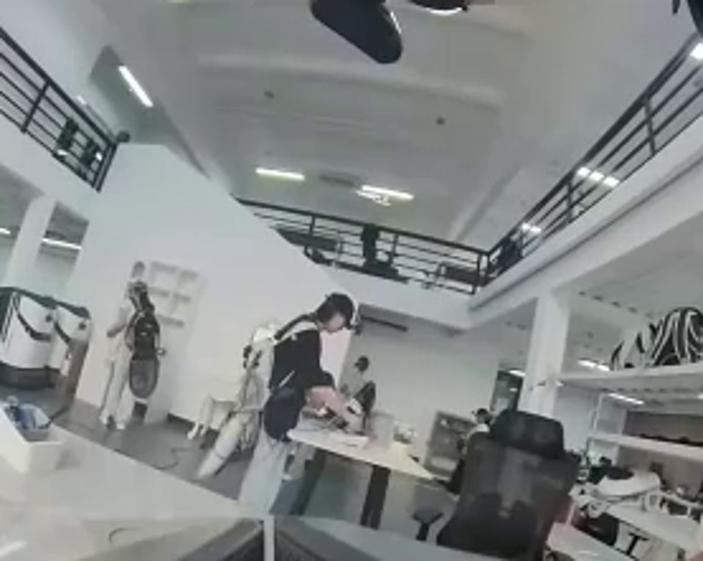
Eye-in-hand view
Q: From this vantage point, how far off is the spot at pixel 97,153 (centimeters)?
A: 504.1 cm
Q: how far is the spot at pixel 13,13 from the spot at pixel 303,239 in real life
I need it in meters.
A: 5.150 m
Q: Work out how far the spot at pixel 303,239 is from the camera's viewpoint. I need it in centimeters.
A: 646.0 cm
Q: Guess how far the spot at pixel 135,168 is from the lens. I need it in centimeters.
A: 469.7 cm
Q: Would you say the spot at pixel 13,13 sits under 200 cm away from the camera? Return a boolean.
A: false
